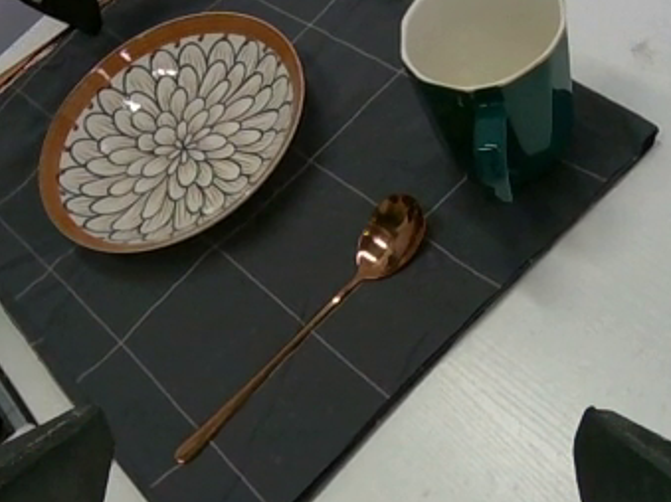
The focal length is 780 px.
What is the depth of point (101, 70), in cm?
59.3
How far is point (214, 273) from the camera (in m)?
0.506
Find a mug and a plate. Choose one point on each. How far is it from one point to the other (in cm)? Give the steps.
Mug: at (487, 36), depth ~ 40.8 cm
Plate: at (179, 125), depth ~ 57.4 cm
Gap across the image ~ 19.6 cm
Depth gap = 57.4 - 40.8 = 16.6 cm
Straight-line distance = sqrt(gap across the image**2 + depth gap**2) = sqrt(19.6**2 + 16.6**2) = 25.7 cm
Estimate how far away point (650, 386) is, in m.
0.392
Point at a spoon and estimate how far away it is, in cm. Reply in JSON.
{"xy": [390, 240], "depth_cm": 45.4}
